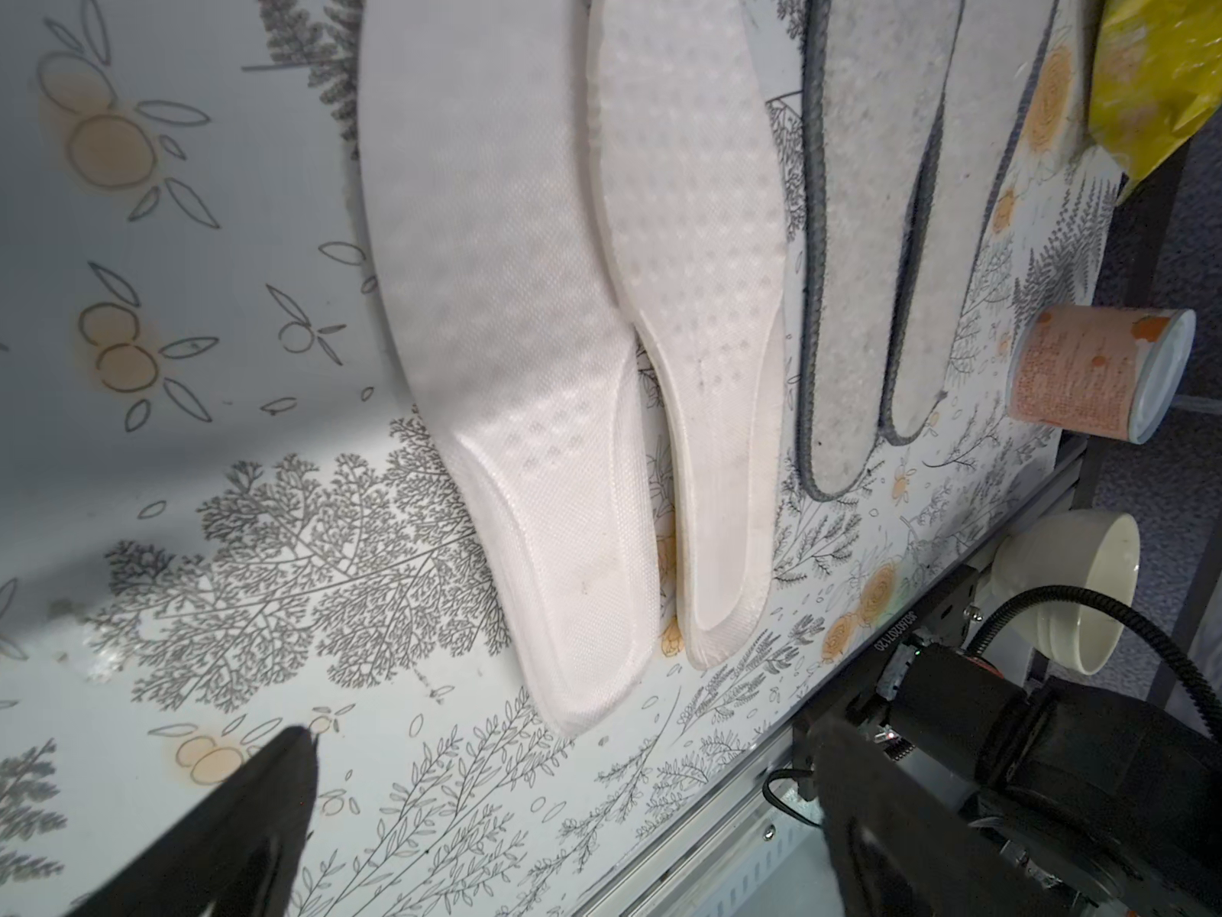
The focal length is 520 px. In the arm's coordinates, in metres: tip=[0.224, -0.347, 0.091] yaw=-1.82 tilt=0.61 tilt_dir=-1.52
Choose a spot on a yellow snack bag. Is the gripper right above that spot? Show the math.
Yellow snack bag: at (1170, 46)
Going straight down, the gripper lands at: (428, 582)
Gap right in the picture ≈ 0.360 m
Gap up in the picture ≈ 0.178 m
Picture right, in the arm's axes = (cos(yaw), sin(yaw)) = (cos(-1.82), sin(-1.82)) = (-0.247, -0.969)
Picture up, in the arm's axes = (-sin(yaw), cos(yaw)) = (0.969, -0.247)
Move = gap right × picture right + gap up × picture up = 0.360 × (-0.247, -0.969) + 0.178 × (0.969, -0.247) = (0.084, -0.393) m
Goal = tip + move = (0.224, -0.347) + (0.084, -0.393) = (0.308, -0.740) m
Length of the move = √(0.084² + (-0.393)²) = 0.402 m
Lined up (within 0.02 m)? 0.402 ≥ 0.02, so no
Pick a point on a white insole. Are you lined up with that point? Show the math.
White insole: at (513, 332)
Going straight down, the gripper lands at: (428, 582)
Gap right in the picture ≈ 0.026 m
Gap up in the picture ≈ 0.065 m
Picture right, in the arm's axes = (cos(yaw), sin(yaw)) = (cos(-1.82), sin(-1.82)) = (-0.247, -0.969)
Picture up, in the arm's axes = (-sin(yaw), cos(yaw)) = (0.969, -0.247)
Move = gap right × picture right + gap up × picture up = 0.026 × (-0.247, -0.969) + 0.065 × (0.969, -0.247) = (0.057, -0.041) m
Goal = tip + move = (0.224, -0.347) + (0.057, -0.041) = (0.281, -0.388) m
Length of the move = √(0.057² + (-0.041)²) = 0.070 m
Lined up (within 0.02 m)? 0.070 ≥ 0.02, so no
